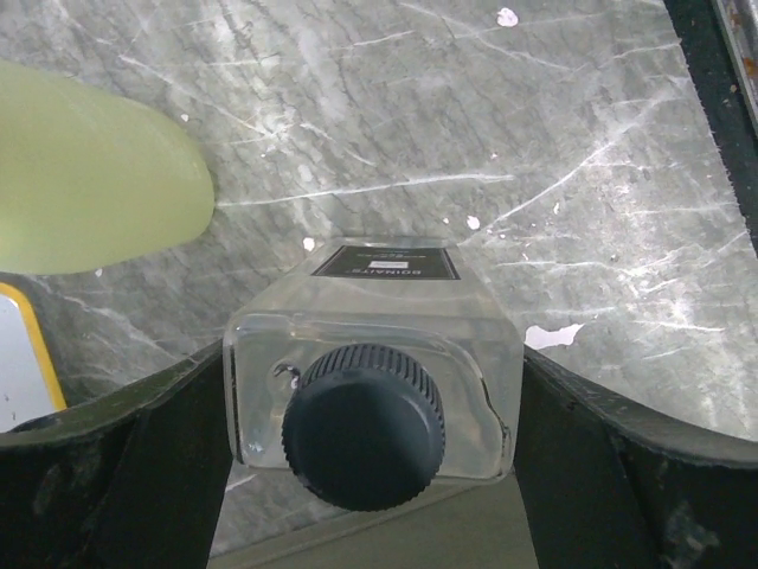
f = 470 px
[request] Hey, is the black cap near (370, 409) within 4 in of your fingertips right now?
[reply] yep
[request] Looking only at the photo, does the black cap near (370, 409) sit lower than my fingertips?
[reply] yep
